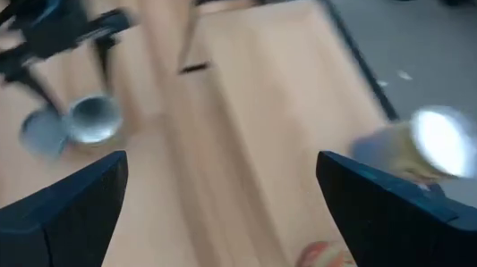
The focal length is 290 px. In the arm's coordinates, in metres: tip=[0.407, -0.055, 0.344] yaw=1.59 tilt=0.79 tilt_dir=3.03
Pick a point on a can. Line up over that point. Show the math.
Can: at (425, 149)
Where the gripper would land: (175, 221)
Offset right in the image: about 0.203 m
Offset up in the image: about 0.047 m
Image right, in the arm's axes = (cos(yaw), sin(yaw)) = (cos(1.59), sin(1.59)) = (-0.019, 1.000)
Image up, in the arm's axes = (-sin(yaw), cos(yaw)) = (-1.000, -0.019)
Move = offset right * image right + offset up * image up = 0.203 * (-0.019, 1.000) + 0.047 * (-1.000, -0.019) = (-0.051, 0.202) m
Goal = tip + move = (0.407, -0.055) + (-0.051, 0.202) = (0.356, 0.147) m
Length of the move = sqrt((-0.051)^2 + 0.202^2) = 0.208 m
Lined up before moving (within 0.02 m)? 0.208 >= 0.02, so no
